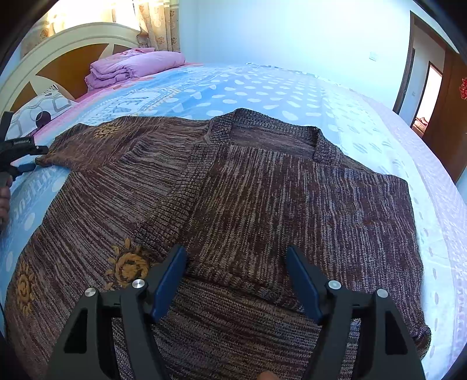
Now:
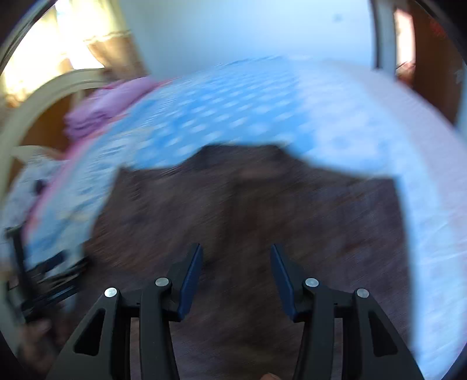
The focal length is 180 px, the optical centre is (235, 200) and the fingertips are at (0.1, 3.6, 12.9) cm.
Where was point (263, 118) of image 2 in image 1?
[293, 111]
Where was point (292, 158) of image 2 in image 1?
[325, 139]
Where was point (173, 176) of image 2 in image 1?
[200, 128]
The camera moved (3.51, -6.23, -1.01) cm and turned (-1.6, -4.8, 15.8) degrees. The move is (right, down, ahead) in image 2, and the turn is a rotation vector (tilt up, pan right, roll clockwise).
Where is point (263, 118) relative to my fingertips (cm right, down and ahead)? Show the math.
Same point in image 1: (293, 111)
Lens distortion: too large to triangulate
Depth: about 30.4 cm
Right of the camera: about 5.2 cm
Down from the camera: about -15.2 cm
From the fingertips = (right, down, depth) - fingertips = (5.2, -15.2, 30.4) - (0.1, 3.6, 12.9) = (5.1, -18.8, 17.5) cm
Between the fingers? no
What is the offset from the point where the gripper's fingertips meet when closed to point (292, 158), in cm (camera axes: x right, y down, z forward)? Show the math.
Same point in image 1: (325, 139)
Lens distortion: too large to triangulate
Depth: about 19.6 cm
Right of the camera: about 6.5 cm
Down from the camera: about -4.9 cm
From the fingertips = (right, down, depth) - fingertips = (6.5, -4.9, 19.6) - (0.1, 3.6, 12.9) = (6.4, -8.5, 6.7) cm
Between the fingers? no
